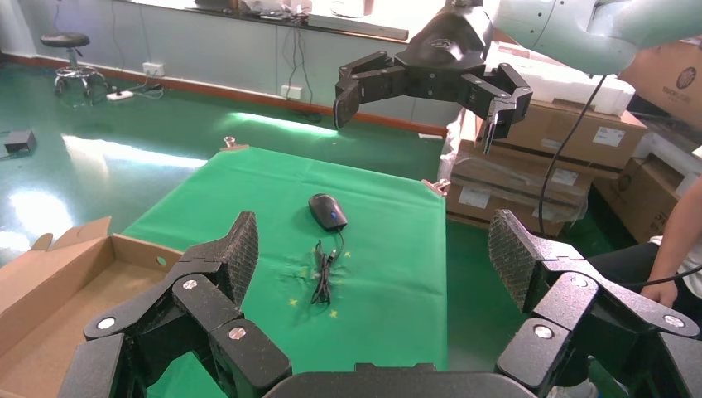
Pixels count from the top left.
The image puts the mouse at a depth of 28.8 inches.
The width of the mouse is 2.3 inches.
